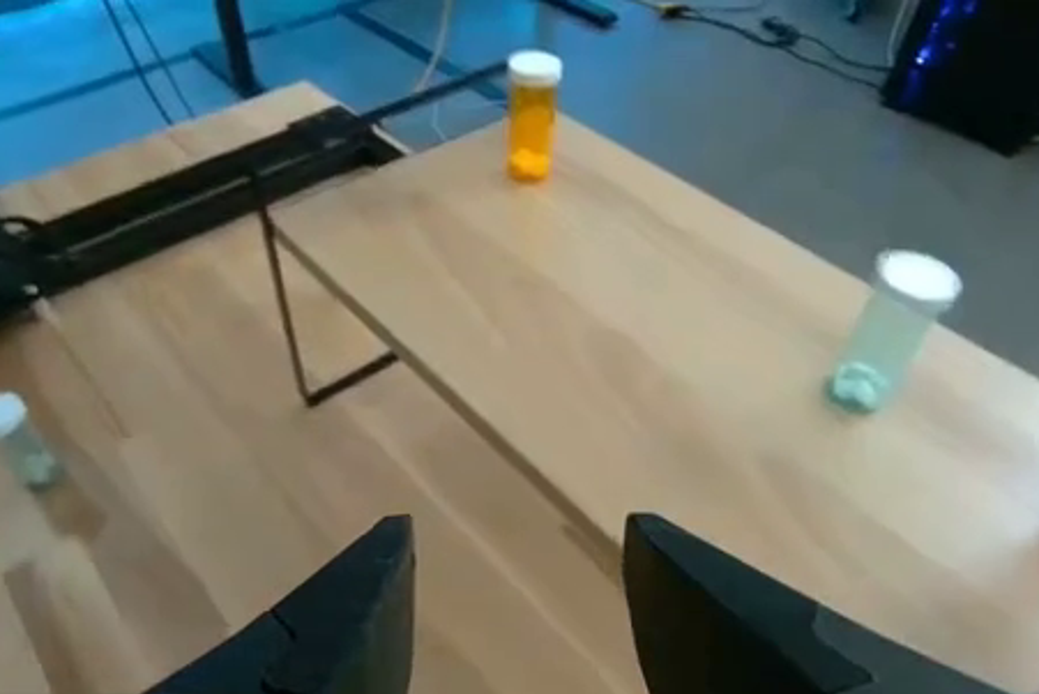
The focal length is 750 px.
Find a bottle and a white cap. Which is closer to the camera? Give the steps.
Bottle: at (915, 284), depth ≈ 25.9 cm
White cap: at (535, 70), depth ≈ 37.0 cm
Comparison: 25.9 < 37.0
Closer: bottle
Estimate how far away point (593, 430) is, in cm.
29.7
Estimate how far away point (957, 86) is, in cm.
232.9
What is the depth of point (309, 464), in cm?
47.5
